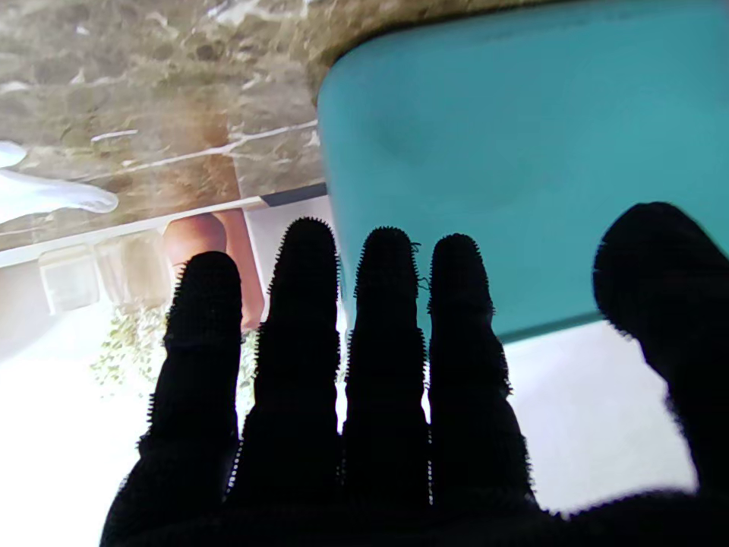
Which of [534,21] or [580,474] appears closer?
[534,21]

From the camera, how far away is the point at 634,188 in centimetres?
18.3

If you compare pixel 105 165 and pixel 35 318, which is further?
pixel 35 318

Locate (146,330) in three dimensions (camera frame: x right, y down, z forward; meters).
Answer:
(-0.269, 0.070, 0.527)

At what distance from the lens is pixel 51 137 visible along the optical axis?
225mm

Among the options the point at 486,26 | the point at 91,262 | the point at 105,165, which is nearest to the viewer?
the point at 486,26

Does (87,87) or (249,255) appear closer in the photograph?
(87,87)

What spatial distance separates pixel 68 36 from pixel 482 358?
17.7 cm

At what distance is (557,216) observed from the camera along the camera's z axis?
180mm

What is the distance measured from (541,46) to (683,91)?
0.07m

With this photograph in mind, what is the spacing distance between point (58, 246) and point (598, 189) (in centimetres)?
57.4

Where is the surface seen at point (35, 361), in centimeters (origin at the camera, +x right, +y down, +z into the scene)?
(-42.1, 11.3, 54.6)

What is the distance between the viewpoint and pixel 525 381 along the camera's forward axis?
55.6 cm

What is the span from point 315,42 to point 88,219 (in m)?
0.34

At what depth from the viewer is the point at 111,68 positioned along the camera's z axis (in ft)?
0.57

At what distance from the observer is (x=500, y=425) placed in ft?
0.31

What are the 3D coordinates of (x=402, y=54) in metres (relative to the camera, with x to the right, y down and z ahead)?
(0.017, -0.097, 0.183)

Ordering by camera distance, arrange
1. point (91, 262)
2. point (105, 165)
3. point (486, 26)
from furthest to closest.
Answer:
point (91, 262) > point (105, 165) > point (486, 26)

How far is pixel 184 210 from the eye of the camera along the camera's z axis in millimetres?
455

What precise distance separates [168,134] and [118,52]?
0.09 metres

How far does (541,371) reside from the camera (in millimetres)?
556

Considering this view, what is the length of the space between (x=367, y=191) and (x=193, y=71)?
0.309ft

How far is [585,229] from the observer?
0.18m
